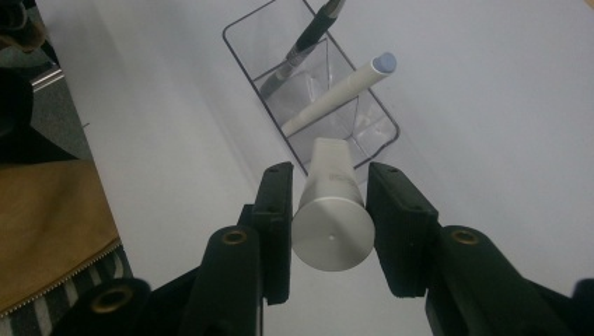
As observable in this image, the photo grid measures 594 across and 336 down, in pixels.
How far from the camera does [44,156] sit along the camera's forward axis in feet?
1.27

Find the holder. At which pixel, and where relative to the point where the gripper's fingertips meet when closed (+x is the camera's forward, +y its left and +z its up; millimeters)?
(381,137), offset (81, -45, 26)

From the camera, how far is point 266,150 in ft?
0.97

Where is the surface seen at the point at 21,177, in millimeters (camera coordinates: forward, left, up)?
(322, 293, -10)

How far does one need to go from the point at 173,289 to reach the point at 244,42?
0.656 feet

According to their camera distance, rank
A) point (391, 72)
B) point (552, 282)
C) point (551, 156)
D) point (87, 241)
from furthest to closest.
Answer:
point (87, 241) > point (551, 156) > point (552, 282) > point (391, 72)

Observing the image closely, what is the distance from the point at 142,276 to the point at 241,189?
0.12 m

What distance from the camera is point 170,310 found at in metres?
0.06

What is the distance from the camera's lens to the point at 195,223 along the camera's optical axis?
28.5 cm

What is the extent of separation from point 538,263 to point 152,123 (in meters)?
0.38

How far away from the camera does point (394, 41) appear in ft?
1.01

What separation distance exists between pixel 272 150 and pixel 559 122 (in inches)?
10.25

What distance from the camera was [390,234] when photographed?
0.259ft

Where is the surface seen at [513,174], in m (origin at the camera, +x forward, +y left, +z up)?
(0.264, -0.189, -0.006)

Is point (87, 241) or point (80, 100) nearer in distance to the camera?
point (87, 241)

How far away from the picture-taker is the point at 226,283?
0.181 ft

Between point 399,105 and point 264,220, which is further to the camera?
point 399,105

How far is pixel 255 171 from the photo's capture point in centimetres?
29.1
